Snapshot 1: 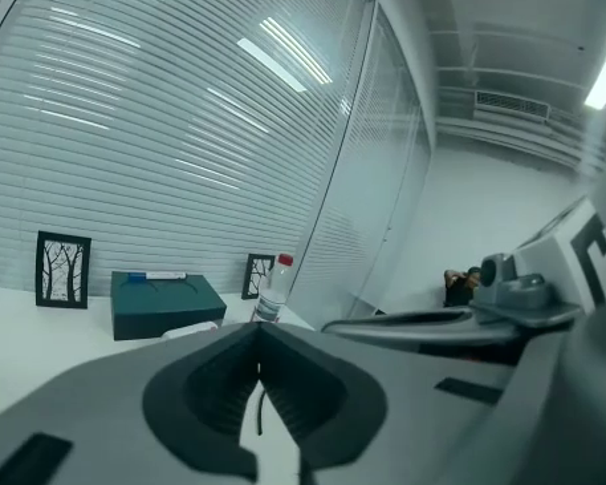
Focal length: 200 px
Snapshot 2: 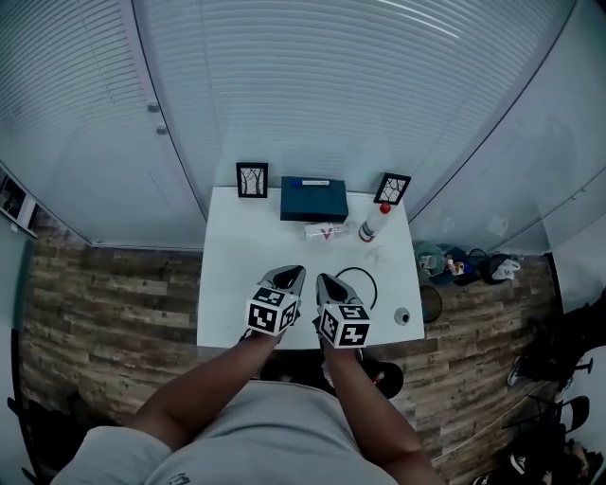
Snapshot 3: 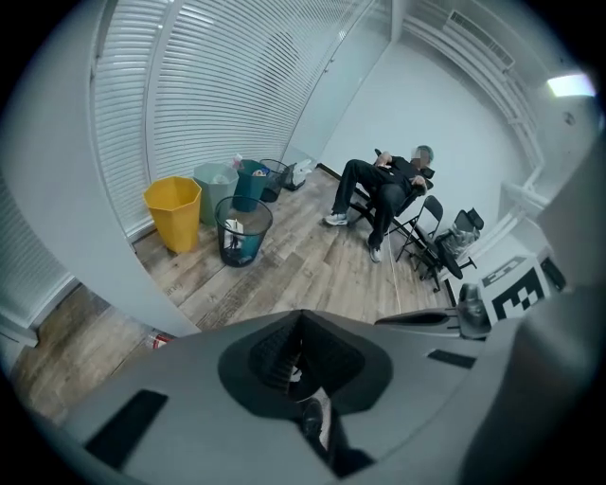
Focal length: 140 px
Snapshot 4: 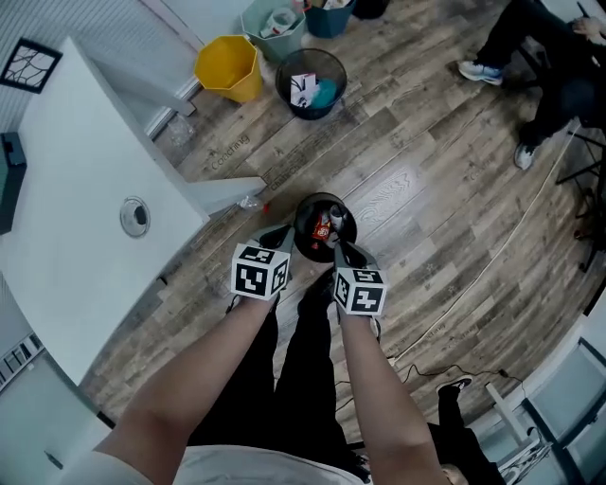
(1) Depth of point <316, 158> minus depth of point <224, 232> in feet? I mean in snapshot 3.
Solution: 4.9 feet
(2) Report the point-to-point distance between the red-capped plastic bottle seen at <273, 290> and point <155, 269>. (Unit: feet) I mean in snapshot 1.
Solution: 1.0 feet
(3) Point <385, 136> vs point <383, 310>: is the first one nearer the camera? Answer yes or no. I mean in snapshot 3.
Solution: No
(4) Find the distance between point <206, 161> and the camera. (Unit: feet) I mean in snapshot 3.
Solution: 2.0 feet
